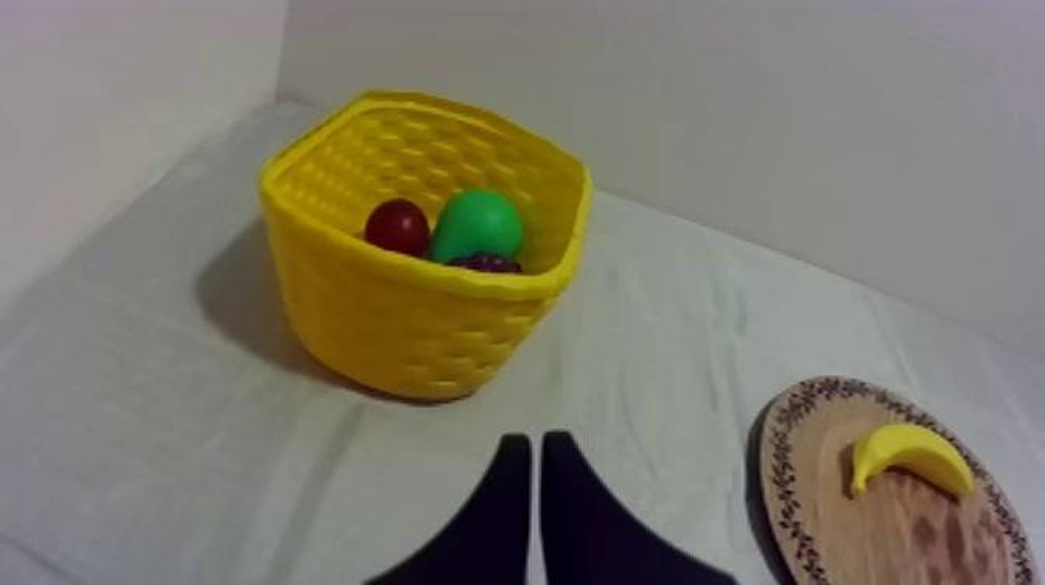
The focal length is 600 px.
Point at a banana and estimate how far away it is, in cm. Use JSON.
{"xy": [910, 456], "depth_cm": 39.0}
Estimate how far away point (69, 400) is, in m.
0.275
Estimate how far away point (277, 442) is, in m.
0.302
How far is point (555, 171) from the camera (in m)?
0.436
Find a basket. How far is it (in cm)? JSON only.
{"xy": [406, 311], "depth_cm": 28.8}
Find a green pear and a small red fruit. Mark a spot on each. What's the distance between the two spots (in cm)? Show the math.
Green pear: pixel (476, 224), depth ≈ 42.0 cm
Small red fruit: pixel (400, 224), depth ≈ 41.3 cm
Offset across the image ≈ 5.3 cm
Depth offset = 42.0 - 41.3 = 0.7 cm
Total distance = √(offset across the image² + depth offset²) = √(5.3² + 0.7²) = 5.3 cm
